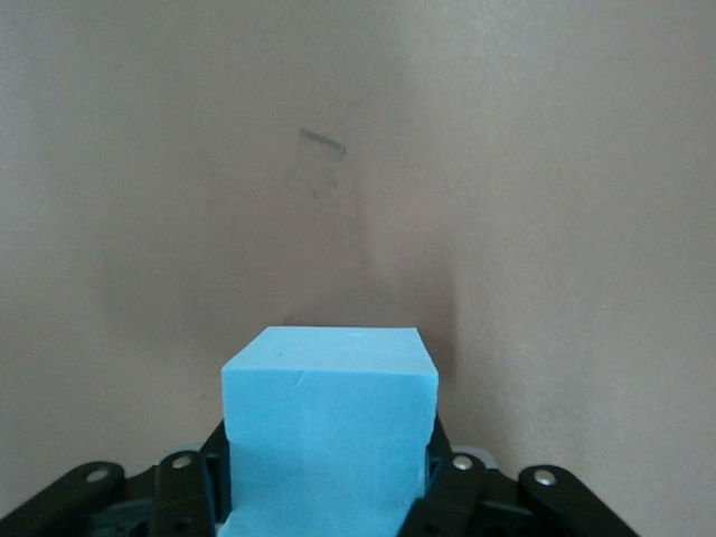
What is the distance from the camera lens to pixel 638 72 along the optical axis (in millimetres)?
160

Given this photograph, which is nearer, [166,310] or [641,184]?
[641,184]

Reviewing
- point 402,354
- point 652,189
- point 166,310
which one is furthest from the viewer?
point 166,310

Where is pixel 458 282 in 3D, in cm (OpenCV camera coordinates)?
(3.9, 0.4, 17.5)

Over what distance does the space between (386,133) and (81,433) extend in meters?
0.191

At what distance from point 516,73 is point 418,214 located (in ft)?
0.212

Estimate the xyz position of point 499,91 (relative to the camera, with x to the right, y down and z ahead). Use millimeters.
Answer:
(53, -70, 166)

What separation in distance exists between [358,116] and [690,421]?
0.587ft

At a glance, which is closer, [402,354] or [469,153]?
[402,354]

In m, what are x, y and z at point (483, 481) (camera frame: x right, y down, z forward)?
(0.029, 0.049, 0.101)

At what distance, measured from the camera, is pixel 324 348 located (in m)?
0.142

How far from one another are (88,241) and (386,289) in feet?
0.430

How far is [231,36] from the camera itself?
17.3 centimetres

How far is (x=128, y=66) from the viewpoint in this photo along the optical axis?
0.586ft

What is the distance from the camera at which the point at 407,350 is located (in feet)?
0.463

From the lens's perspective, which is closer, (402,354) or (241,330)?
(402,354)

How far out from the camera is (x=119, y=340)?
0.191m

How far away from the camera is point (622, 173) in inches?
6.48

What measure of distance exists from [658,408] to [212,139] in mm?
211

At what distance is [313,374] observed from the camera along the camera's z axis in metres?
0.118

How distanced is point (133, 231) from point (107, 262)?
1.9 cm

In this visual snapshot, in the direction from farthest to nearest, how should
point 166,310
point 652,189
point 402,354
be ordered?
point 166,310 > point 652,189 > point 402,354

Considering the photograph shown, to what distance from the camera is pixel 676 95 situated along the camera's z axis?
0.160m
